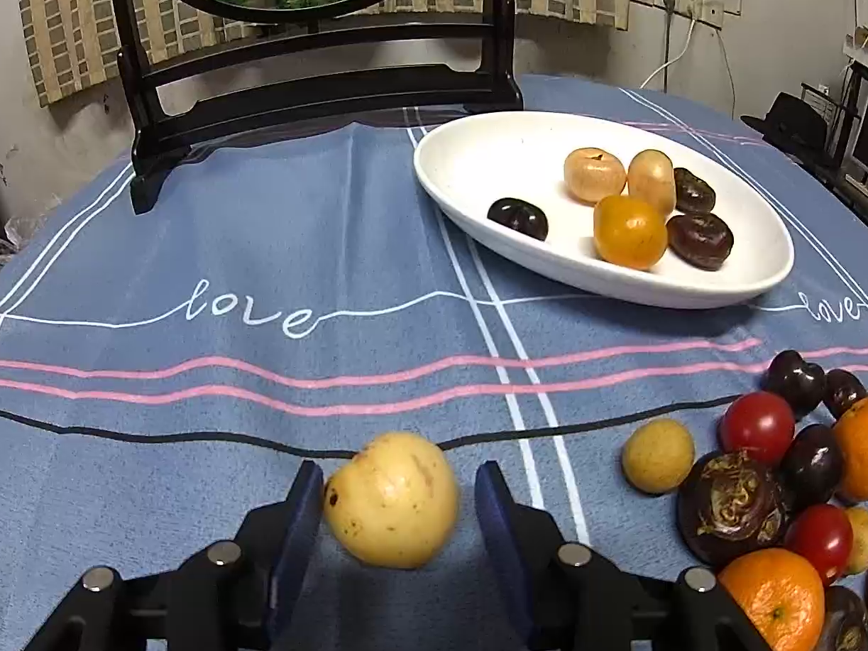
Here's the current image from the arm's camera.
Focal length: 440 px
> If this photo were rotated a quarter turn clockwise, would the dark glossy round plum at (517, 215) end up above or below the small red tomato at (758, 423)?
Above.
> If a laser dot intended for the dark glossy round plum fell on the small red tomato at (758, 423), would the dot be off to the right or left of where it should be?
Right.
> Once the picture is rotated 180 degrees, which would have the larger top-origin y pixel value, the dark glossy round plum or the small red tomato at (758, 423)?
The dark glossy round plum.
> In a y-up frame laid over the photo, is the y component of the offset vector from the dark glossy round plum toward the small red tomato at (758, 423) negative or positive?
Negative.
